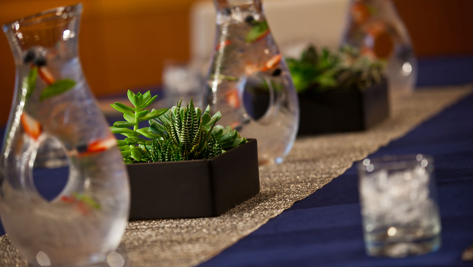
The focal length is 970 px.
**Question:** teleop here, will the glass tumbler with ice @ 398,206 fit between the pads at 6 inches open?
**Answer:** yes

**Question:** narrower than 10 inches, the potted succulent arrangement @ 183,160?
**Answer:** yes

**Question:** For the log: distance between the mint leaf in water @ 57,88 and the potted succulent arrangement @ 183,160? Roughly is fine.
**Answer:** 8 inches

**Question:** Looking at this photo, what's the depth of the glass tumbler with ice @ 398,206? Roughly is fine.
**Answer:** 33 inches

